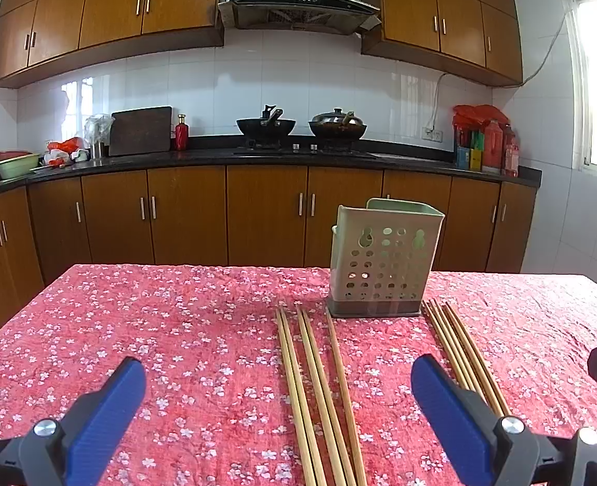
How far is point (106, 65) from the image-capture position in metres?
1.63

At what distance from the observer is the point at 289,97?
1.88m

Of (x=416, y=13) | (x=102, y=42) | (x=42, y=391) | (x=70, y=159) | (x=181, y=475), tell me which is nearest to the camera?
(x=181, y=475)

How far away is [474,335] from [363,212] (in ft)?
0.73

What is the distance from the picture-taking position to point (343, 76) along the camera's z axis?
1.88 meters

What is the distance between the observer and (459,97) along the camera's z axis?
6.573 feet

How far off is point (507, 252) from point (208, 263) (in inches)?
72.78

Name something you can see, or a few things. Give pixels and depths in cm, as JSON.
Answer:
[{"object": "red floral tablecloth", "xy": [188, 327], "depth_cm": 35.8}, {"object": "pale green perforated utensil holder", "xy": [386, 259], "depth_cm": 37.9}, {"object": "dark counter", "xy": [272, 155], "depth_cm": 145.0}]

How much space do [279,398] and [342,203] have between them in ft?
4.42

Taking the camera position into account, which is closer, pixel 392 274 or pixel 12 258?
pixel 392 274

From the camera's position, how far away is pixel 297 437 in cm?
21.5

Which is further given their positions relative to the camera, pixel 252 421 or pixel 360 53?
pixel 360 53

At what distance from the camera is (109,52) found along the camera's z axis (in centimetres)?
144.0

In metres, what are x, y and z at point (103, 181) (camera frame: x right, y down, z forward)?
(-0.942, -0.319, 1.334)

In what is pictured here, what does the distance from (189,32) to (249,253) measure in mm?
1276

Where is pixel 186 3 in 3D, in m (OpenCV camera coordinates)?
(-0.567, -1.306, 1.285)

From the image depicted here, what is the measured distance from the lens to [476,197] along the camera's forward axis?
162.9 cm

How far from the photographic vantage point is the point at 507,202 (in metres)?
1.66
